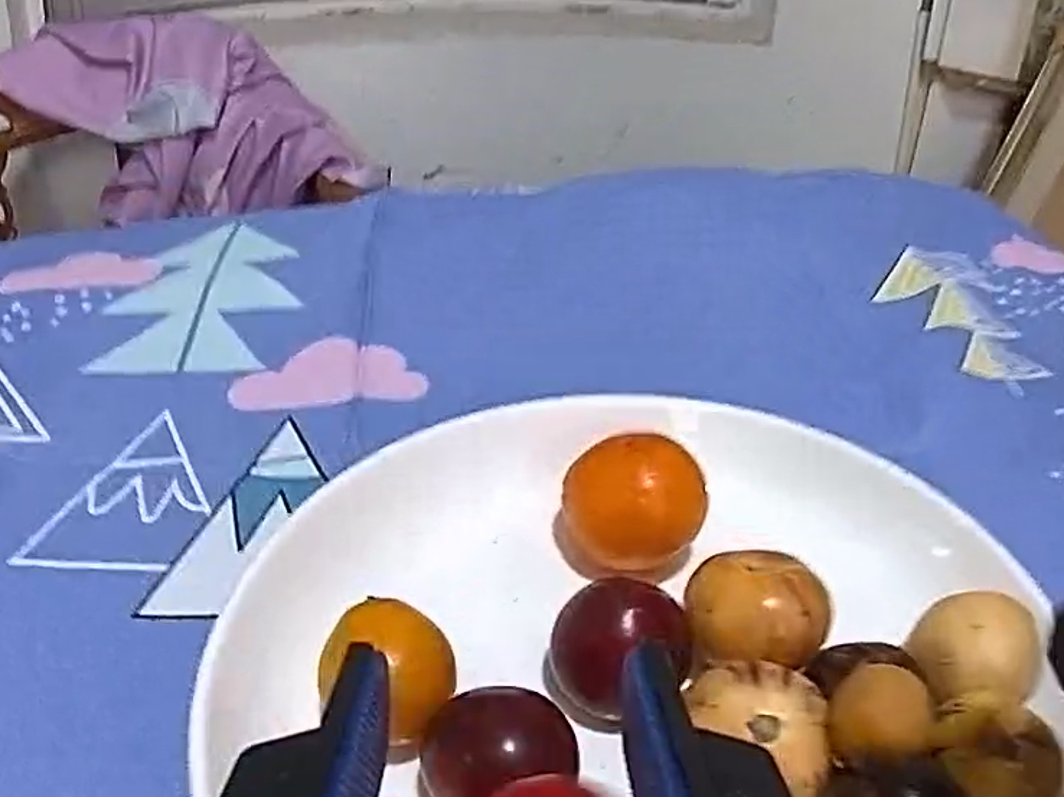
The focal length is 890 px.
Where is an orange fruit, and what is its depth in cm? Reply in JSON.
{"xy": [632, 495], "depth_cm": 26.9}
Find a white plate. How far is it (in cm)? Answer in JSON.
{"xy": [440, 521], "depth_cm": 29.3}
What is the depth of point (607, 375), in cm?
39.3
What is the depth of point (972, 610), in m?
0.236
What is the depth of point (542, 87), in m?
1.280
